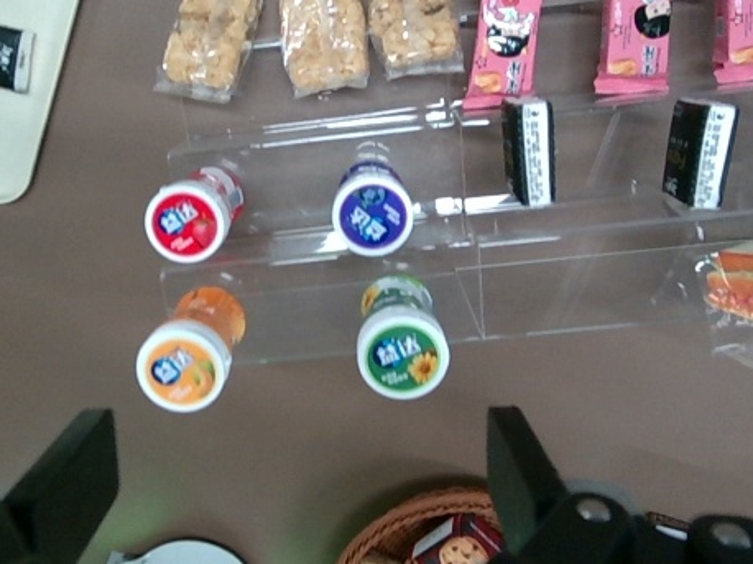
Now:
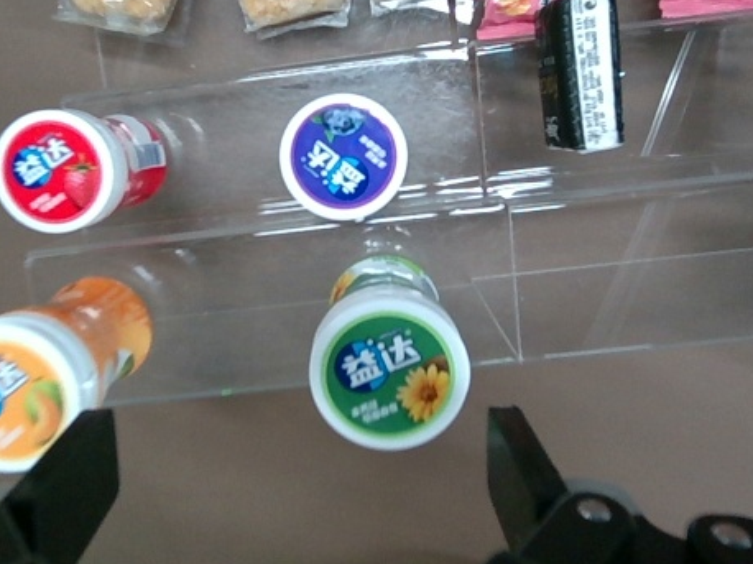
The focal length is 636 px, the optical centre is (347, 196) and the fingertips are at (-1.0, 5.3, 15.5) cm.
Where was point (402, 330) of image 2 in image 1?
[411, 333]
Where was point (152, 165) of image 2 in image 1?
[237, 204]
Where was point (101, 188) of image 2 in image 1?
[216, 235]
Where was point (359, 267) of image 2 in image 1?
[381, 283]
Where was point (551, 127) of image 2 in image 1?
[509, 184]
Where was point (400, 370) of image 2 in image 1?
[409, 356]
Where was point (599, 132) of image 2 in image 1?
[538, 195]
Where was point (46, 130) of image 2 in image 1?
[181, 198]
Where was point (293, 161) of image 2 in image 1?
[340, 219]
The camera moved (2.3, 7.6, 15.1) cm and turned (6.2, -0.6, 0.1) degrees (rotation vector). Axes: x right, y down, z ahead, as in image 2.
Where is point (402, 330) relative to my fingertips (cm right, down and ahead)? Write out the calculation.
In image 1: (411, 333)
Lens distortion: small
With the camera's turn undone = (411, 333) rotated by (-6.2, 0.6, -0.1) degrees = (420, 407)
Parallax in y = 407 - 330 = 77 px
Pixels from centre = 407 - 196 = 211 px
Depth = (focal length * move down - pixels from centre * move ahead) / parallax = (636 * 7.6 - 211 * 15.1) / 77 = (4833.6 - 3186.1) / 77 = 1647.5 / 77 = 21.4 cm
Right of the camera = (x - centre x) * depth / focal length = (402 - 347) * 21.4 / 636 = 1.9 cm
Down from the camera = (y - centre y) * depth / focal length = (330 - 196) * 21.4 / 636 = 4.5 cm
From the fingertips = (right, down, depth) - fingertips = (1.9, 4.5, 21.4) - (-1.0, 5.3, 15.5) = (2.9, -0.8, 5.9) cm
Is that point where the fingertips would close? no
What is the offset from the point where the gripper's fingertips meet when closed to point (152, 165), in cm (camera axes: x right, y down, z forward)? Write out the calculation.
In image 1: (237, 204)
Lens distortion: small
With the camera's turn undone = (237, 204) rotated by (-6.2, 0.6, -0.1) degrees = (243, 273)
Parallax in y = 273 - 165 = 108 px
Pixels from centre = 273 - 196 = 77 px
Depth = (focal length * move down - pixels from centre * move ahead) / parallax = (636 * 7.6 - 77 * 15.1) / 108 = (4833.6 - 1162.7) / 108 = 3670.9 / 108 = 34.0 cm
Right of the camera = (x - centre x) * depth / focal length = (152 - 347) * 34.0 / 636 = -10.4 cm
Down from the camera = (y - centre y) * depth / focal length = (165 - 196) * 34.0 / 636 = -1.7 cm
From the fingertips = (right, down, depth) - fingertips = (-10.4, -1.7, 34.0) - (-1.0, 5.3, 15.5) = (-9.4, -7.0, 18.5) cm
Is that point where the fingertips would close? no
